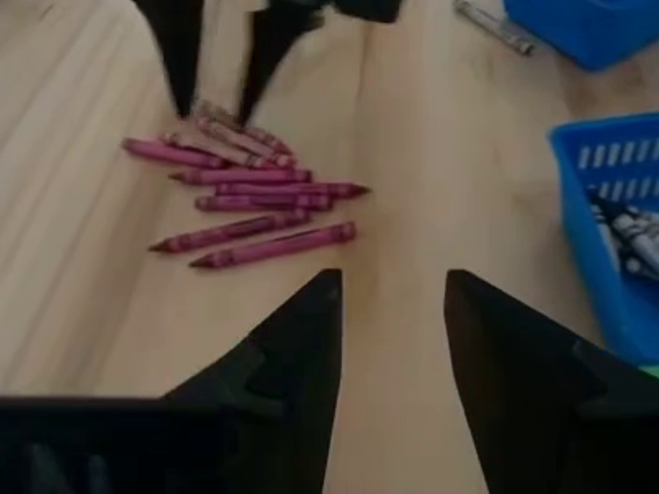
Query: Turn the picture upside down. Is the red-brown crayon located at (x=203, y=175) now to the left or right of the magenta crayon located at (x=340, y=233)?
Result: Right
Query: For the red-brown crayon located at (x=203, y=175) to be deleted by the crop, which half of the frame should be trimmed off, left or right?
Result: Left
